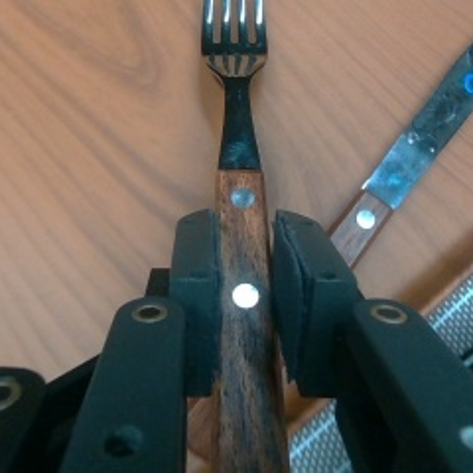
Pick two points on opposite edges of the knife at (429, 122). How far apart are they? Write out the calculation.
True span ≈ 1.4 cm
Edges: (418, 114), (450, 138)
Apparent span = √((450 − 418)² + (138 − 114)²) = 40 px
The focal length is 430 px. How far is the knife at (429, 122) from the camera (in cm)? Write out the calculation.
Distance from the camera = focal length × true span ÷ apparent span = 430 × 1.4 ÷ 40 = 15.1 cm
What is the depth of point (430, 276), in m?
0.142
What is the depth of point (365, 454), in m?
0.065
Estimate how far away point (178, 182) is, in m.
0.151
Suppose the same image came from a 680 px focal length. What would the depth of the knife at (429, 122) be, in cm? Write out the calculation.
Distance from the camera = focal length × true span ÷ apparent span = 680 × 1.4 ÷ 40 = 23.8 cm
